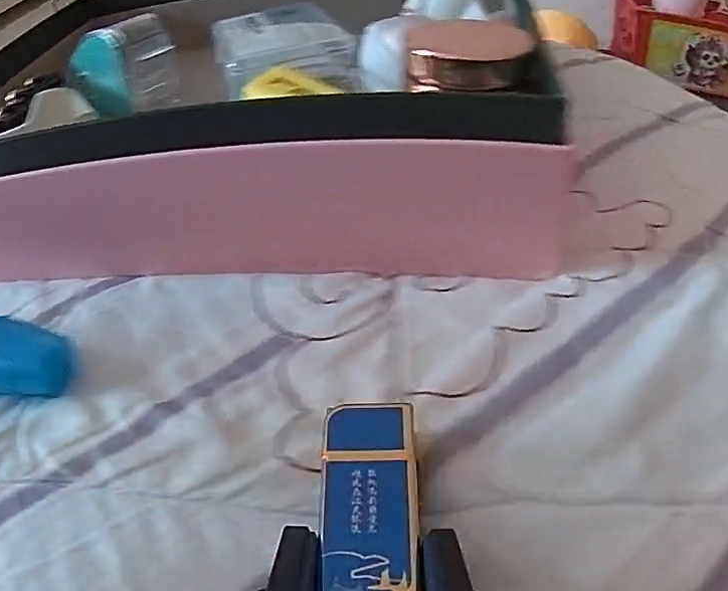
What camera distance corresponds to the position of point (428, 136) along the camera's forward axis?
16.3 cm

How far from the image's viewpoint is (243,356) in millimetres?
170

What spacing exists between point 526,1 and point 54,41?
0.284 meters

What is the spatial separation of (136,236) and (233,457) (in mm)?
90

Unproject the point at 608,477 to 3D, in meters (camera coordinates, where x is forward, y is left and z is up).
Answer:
(0.128, -0.056, -0.040)

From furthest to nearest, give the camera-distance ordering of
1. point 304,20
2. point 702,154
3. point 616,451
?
point 304,20 > point 702,154 > point 616,451

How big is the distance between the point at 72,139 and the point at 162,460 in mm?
104

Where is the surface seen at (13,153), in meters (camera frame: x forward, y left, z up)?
(0.179, 0.115, 0.051)

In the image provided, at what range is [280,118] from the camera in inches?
6.50

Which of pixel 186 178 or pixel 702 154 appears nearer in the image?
pixel 186 178

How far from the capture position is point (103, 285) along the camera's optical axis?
0.671ft

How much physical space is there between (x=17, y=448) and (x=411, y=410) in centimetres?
11.1

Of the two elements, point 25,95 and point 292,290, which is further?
point 25,95

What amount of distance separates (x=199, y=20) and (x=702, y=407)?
36.4 centimetres

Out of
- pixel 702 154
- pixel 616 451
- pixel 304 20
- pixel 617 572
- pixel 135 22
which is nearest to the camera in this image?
pixel 617 572

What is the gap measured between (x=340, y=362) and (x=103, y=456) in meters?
0.068

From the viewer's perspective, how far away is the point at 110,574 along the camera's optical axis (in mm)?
122

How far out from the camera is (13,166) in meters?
0.182

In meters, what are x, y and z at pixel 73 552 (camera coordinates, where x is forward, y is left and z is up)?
(0.127, 0.070, -0.059)

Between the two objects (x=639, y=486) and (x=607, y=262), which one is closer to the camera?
(x=639, y=486)

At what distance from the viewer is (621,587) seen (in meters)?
0.108

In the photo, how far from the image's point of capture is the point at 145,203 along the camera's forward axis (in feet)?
0.613

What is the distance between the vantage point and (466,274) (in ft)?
0.621
